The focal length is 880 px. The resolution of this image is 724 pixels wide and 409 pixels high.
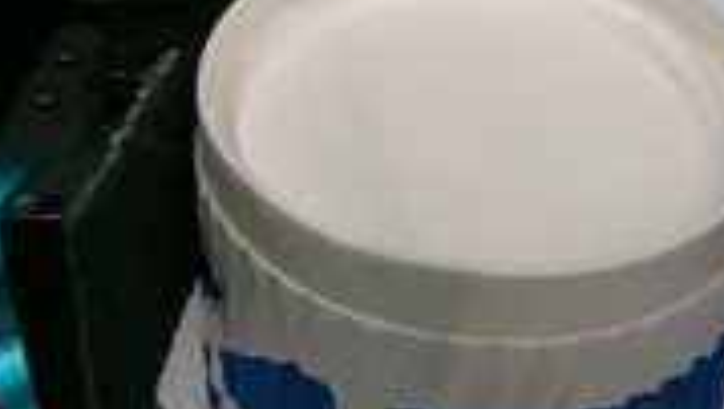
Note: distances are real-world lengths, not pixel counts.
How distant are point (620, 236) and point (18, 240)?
0.048m

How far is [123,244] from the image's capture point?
3.06 inches

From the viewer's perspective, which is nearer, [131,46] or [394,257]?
[394,257]

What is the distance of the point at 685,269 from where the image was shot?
0.228 ft

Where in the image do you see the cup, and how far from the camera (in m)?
[483,115], 0.083 m

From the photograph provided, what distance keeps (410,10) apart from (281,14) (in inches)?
0.55

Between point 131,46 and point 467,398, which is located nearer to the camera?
point 467,398

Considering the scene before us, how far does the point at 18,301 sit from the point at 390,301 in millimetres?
29

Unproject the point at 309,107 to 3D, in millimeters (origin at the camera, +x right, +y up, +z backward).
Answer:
(-5, 9, -83)

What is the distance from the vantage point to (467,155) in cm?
8.0

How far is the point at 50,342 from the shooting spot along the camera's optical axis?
71mm

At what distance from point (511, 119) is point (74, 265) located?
41 mm

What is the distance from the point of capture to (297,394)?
8.0 centimetres

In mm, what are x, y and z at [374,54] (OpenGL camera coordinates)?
(1, 15, -89)

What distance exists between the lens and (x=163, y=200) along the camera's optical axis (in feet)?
0.287

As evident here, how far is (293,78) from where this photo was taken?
0.281 ft

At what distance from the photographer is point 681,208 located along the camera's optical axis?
0.246 ft
